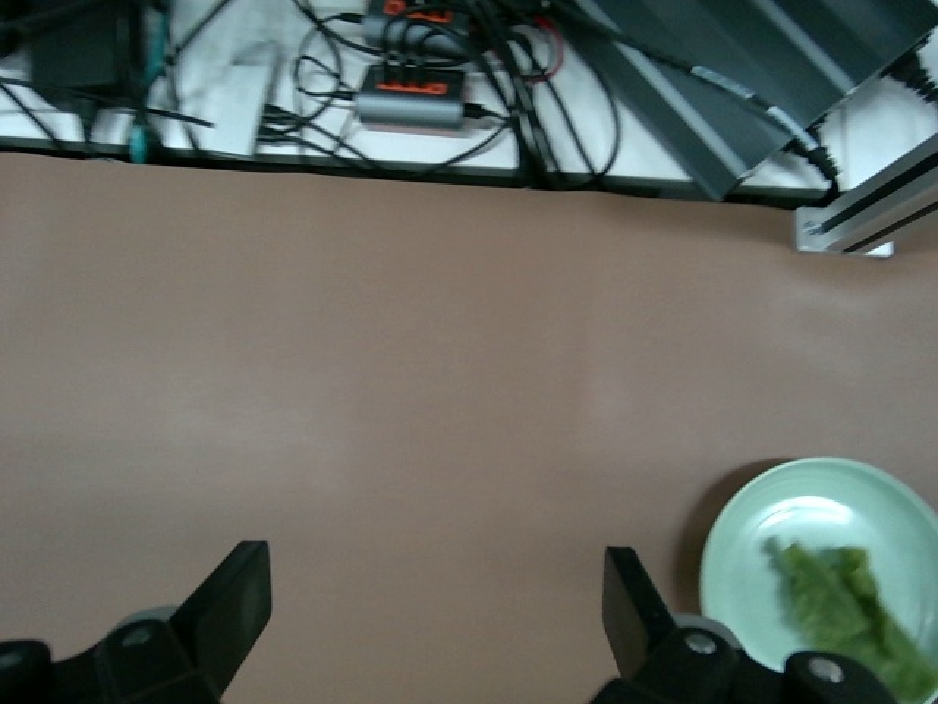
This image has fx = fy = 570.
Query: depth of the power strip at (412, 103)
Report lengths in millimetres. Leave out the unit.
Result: 483
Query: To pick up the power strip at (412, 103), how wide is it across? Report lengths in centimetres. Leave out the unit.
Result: 4.4
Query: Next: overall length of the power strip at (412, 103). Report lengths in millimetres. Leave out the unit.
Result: 91
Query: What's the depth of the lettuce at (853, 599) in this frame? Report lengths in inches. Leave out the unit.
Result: 16.6
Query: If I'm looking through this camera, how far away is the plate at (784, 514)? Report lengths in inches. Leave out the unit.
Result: 17.2
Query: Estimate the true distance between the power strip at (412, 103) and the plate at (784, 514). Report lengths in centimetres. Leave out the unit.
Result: 45.0
